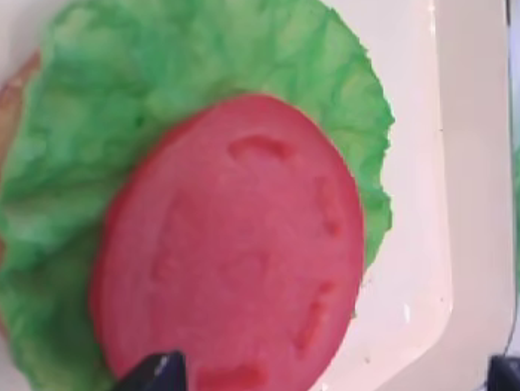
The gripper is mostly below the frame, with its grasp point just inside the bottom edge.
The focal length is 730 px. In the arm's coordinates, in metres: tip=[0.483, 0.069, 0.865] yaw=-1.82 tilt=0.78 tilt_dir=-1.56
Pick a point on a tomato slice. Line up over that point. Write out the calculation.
Tomato slice: at (229, 265)
Going straight down, the gripper lands at: (165, 311)
Offset right in the image ≈ 0.017 m
Offset up in the image ≈ 0.007 m
Image right, in the arm's axes = (cos(yaw), sin(yaw)) = (cos(-1.82), sin(-1.82)) = (-0.247, -0.969)
Image up, in the arm's axes = (-sin(yaw), cos(yaw)) = (0.969, -0.247)
Move = offset right * image right + offset up * image up = 0.017 * (-0.247, -0.969) + 0.007 * (0.969, -0.247) = (0.003, -0.018) m
Goal = tip + move = (0.483, 0.069) + (0.003, -0.018) = (0.486, 0.051) m
Distance to move = sqrt(0.003^2 + (-0.018)^2) = 0.018 m
Lined up already (within 0.02 m)? 0.018 < 0.02, so yes
